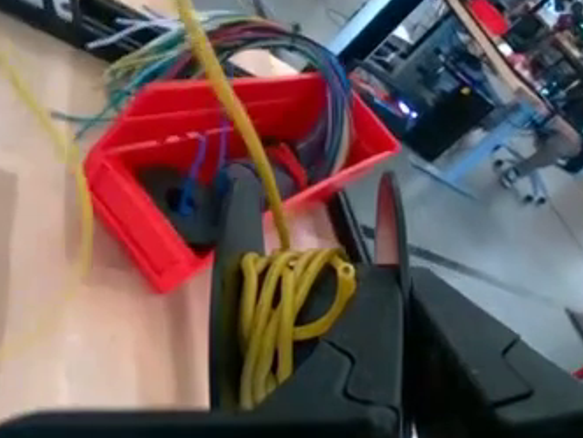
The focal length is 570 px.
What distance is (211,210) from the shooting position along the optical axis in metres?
0.424

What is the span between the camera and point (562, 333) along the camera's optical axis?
3.269 metres

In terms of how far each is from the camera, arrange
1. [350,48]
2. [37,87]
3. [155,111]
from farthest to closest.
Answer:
[350,48] → [37,87] → [155,111]

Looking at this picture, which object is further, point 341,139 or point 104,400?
point 341,139

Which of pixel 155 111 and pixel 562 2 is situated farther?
pixel 562 2

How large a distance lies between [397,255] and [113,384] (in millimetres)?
268

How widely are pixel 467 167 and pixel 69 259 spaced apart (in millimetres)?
3531

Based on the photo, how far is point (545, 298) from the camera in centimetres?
343.9

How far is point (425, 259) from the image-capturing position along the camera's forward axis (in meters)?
2.762

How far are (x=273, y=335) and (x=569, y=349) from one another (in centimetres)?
356.6

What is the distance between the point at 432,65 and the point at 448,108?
311 millimetres

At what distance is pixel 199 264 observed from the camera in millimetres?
354

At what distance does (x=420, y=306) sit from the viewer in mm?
83

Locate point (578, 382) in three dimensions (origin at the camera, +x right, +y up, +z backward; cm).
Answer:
(3.2, -1.8, -6.1)

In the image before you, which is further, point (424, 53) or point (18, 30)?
point (424, 53)

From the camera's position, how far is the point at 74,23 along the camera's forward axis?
1.624 ft

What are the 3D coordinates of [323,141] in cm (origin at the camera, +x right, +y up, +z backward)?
(3.3, 7.6, -54.7)

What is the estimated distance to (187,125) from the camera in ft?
1.360

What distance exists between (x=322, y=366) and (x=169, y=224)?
1.004ft

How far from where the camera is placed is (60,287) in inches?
13.61

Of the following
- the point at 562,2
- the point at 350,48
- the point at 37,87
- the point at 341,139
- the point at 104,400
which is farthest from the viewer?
the point at 562,2

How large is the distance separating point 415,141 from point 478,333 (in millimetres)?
3652

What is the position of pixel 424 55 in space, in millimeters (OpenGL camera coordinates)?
(859, 1054, -3534)
